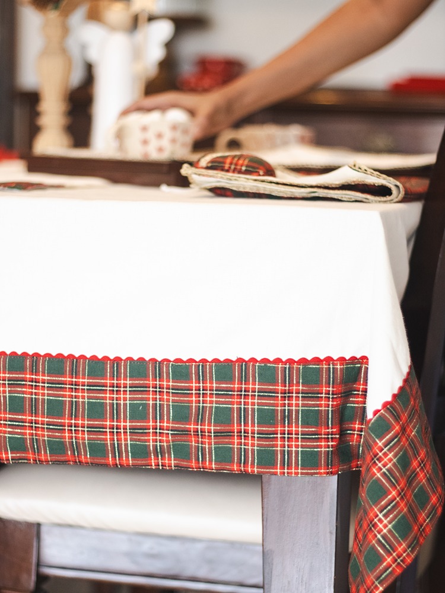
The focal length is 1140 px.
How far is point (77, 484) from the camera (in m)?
1.252
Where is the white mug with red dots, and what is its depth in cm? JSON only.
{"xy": [152, 135], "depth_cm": 160.6}
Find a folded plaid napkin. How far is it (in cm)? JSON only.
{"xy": [288, 180], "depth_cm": 125.7}
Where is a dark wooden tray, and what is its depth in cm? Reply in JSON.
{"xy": [110, 169], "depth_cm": 146.8}
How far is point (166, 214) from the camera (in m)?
1.158
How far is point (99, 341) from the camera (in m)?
1.174
